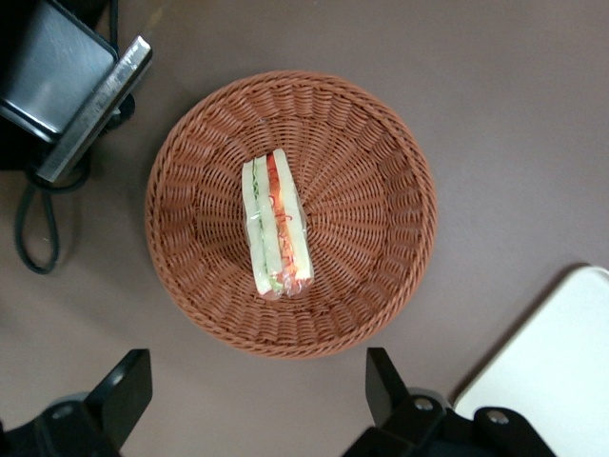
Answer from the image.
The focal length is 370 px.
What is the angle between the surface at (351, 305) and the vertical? about 31°
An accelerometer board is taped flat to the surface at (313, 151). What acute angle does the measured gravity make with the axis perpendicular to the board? about 7°
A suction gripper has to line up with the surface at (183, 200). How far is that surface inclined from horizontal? about 61°
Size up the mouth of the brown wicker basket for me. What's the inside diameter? about 10.9 inches
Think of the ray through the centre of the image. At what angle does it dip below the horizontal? about 81°
